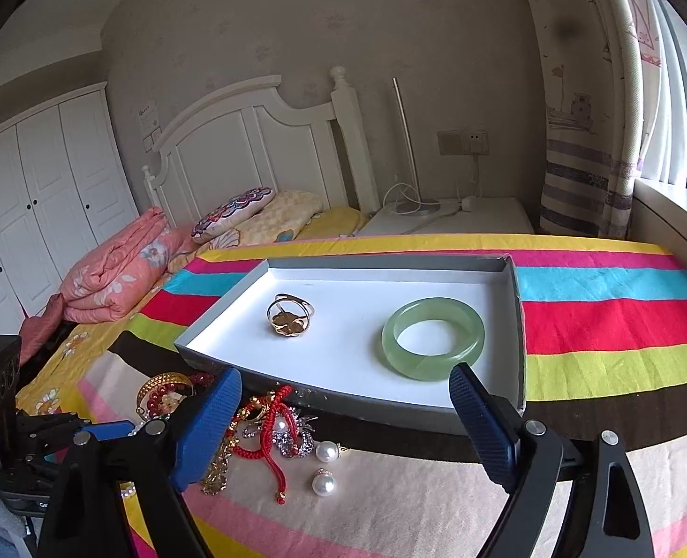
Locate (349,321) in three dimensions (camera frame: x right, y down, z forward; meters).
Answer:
(0.006, 0.039, 0.262)

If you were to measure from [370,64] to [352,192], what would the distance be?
51.7cm

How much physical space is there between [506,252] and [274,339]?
279 mm

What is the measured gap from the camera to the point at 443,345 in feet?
0.685

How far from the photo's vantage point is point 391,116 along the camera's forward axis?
91.4 centimetres

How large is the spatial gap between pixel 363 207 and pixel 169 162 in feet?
4.050

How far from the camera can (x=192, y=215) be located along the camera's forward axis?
1562 mm

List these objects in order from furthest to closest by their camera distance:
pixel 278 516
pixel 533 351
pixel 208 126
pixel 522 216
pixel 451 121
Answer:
pixel 208 126 → pixel 451 121 → pixel 522 216 → pixel 533 351 → pixel 278 516

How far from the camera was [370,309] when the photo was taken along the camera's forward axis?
0.272 m

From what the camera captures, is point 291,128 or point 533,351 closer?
point 533,351

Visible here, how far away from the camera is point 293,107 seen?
3.379ft

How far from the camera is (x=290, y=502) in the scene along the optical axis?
0.128m

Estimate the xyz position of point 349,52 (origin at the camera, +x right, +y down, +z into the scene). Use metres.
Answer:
(0.019, -0.834, 0.823)

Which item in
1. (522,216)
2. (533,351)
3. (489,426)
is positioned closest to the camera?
(489,426)

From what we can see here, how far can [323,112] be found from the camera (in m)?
0.957

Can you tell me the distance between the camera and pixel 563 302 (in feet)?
0.692

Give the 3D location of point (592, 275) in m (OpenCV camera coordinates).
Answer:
(0.269, -0.008, 0.226)

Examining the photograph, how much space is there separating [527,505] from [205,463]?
0.279ft

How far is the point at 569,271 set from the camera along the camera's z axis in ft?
0.802

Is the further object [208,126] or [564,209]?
[208,126]

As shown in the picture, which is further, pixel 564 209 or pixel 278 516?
pixel 564 209

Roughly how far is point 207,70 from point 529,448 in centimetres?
164.9

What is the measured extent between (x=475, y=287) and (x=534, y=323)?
2.83 inches
